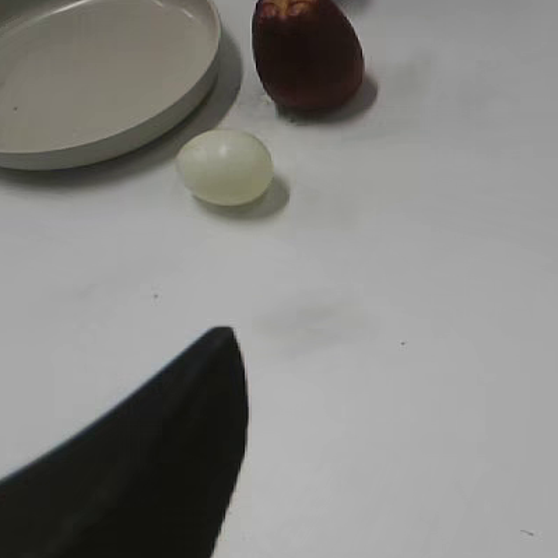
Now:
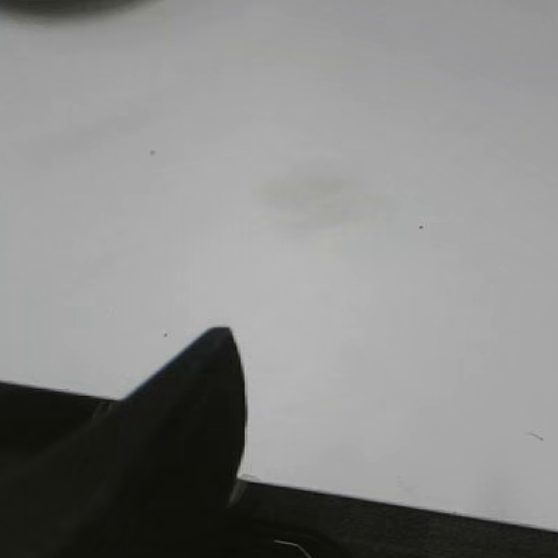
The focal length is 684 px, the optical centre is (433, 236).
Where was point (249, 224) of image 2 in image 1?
[244, 352]
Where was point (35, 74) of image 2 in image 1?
[48, 237]
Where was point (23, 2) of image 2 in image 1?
[39, 178]
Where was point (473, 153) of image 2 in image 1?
[446, 275]
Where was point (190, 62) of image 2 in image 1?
[190, 217]
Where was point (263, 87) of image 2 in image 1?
[256, 233]
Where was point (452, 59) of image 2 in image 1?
[422, 200]
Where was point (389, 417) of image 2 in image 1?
[384, 525]
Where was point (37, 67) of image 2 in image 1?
[49, 231]
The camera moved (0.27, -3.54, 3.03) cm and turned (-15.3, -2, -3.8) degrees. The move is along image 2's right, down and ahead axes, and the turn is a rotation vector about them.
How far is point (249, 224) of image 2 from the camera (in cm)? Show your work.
In image 1: (244, 352)
Lens distortion: small
Corrected for the turn = (244, 352) rotated by (15.3, 2, 3.8) degrees = (270, 156)
Shift in y = 156 - 224 = -68 px
Pixels from centre = 156 - 236 = -80 px
Depth = (focal length * move down - pixels from centre * move ahead) / shift = (684 * (-3.54) - (-80) * 3.03) / (-68) = (-2421.36 - (-242.4)) / (-68) = -2178.96 / (-68) = 32.0 cm
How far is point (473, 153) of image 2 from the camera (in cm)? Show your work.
In image 1: (446, 275)
Lens distortion: small
Corrected for the turn = (446, 275) rotated by (15.3, 2, 3.8) degrees = (474, 92)
Shift in y = 92 - 153 = -61 px
Pixels from centre = 92 - 236 = -144 px
Depth = (focal length * move down - pixels from centre * move ahead) / shift = (684 * (-3.54) - (-144) * 3.03) / (-61) = (-2421.36 - (-436.32)) / (-61) = -1985.04 / (-61) = 32.5 cm
